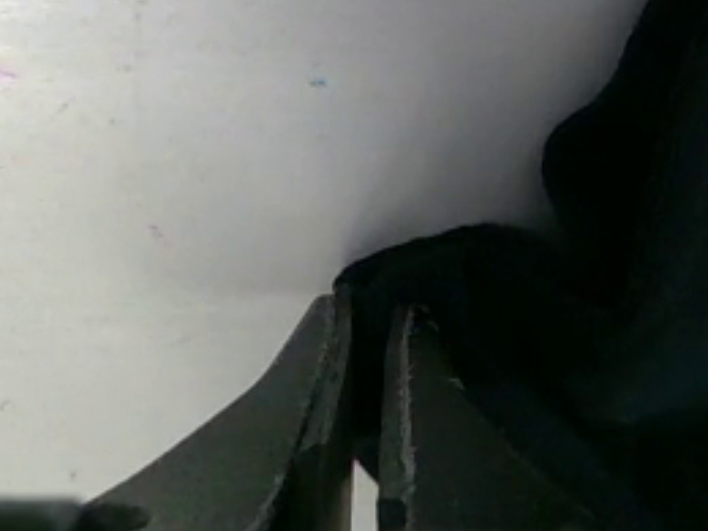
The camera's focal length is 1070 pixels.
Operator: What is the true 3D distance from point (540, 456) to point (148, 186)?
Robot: roughly 74 mm
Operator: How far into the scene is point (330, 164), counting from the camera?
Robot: roughly 142 mm
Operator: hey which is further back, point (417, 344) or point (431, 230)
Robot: point (431, 230)
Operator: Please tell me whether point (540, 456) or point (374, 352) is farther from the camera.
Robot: point (540, 456)
